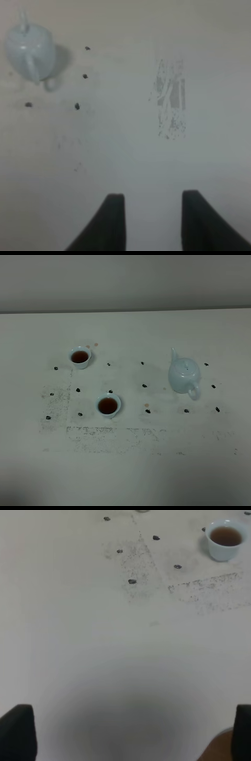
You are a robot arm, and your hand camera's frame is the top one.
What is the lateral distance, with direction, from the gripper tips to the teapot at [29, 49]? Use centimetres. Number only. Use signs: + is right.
-15.5
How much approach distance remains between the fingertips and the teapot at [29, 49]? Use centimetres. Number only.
35.5
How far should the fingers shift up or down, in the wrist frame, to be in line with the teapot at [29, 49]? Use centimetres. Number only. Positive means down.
-0.5
